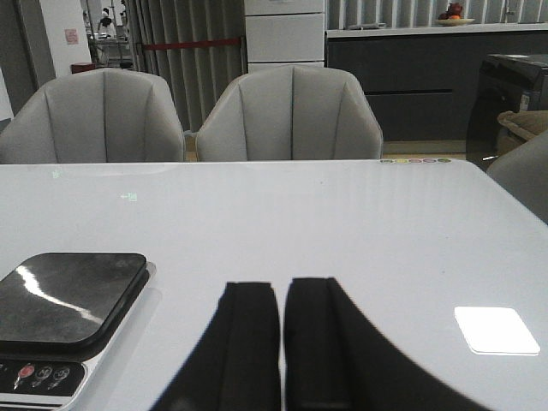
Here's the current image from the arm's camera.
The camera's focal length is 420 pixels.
pixel (116, 121) depth (from camera) ... 119.4cm
3D distance between pixel (307, 99) and pixel (65, 301) ... 88.1cm
pixel (69, 366) camera distance ... 33.5cm
straight-line distance pixel (160, 249) to pixel (244, 295) ... 47.1cm
pixel (116, 121) to pixel (294, 226) straight line ... 79.6cm
